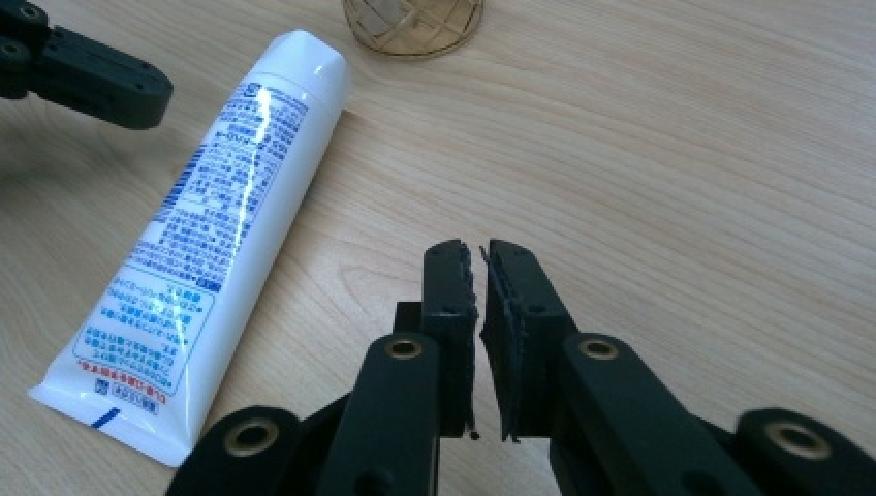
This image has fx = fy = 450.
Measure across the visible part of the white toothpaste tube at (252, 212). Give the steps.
Real size ≈ 14.9 cm
Edges: (104, 430), (348, 72)
Size in the image = √((348 − 104)² + (430 − 72)²) = 433 px
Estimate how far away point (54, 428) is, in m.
0.141
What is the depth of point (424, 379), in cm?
6.3
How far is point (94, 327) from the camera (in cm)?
13.9
